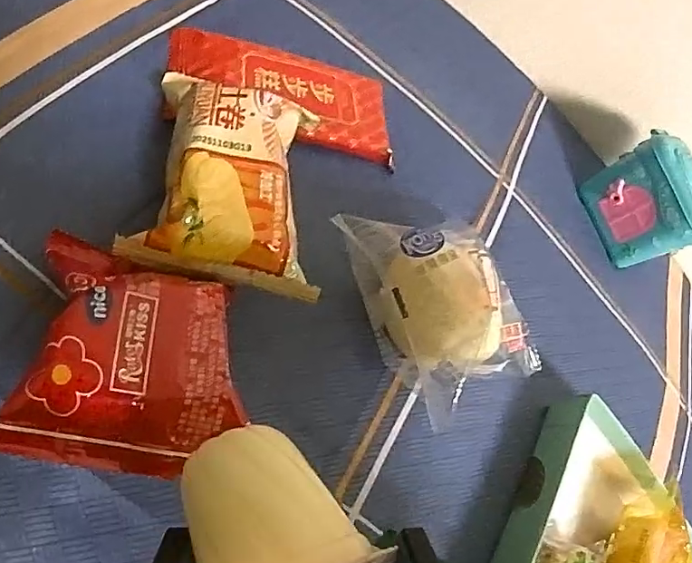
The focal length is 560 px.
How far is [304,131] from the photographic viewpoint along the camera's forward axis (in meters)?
0.250

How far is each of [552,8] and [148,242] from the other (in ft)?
1.224

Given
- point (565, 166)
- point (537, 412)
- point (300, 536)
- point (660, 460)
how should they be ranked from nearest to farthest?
point (300, 536), point (537, 412), point (660, 460), point (565, 166)

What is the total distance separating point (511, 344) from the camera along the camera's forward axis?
233mm

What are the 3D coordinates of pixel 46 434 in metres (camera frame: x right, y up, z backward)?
(-0.073, -0.035, -0.119)

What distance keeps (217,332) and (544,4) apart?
0.385 meters

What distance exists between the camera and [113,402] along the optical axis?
0.417 ft

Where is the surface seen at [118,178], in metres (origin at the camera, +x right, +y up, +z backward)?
(-0.086, 0.043, -0.200)

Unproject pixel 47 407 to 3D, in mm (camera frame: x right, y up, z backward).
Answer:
(-73, -28, -119)

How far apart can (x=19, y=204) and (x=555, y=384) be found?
273mm

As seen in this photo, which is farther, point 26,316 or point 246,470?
point 26,316

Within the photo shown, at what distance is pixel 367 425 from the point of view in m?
0.217

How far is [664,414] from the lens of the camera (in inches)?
13.96

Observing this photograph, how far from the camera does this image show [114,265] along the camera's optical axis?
165 millimetres

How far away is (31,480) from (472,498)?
0.182m

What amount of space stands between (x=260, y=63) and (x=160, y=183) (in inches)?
3.33

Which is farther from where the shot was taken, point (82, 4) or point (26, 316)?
point (82, 4)

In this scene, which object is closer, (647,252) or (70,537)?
(70,537)

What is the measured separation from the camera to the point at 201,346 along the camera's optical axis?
0.470ft

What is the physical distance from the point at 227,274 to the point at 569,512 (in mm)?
217

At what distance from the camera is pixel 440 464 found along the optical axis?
229mm

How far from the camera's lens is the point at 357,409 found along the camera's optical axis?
0.712 ft

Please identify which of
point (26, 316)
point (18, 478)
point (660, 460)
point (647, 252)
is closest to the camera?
point (18, 478)
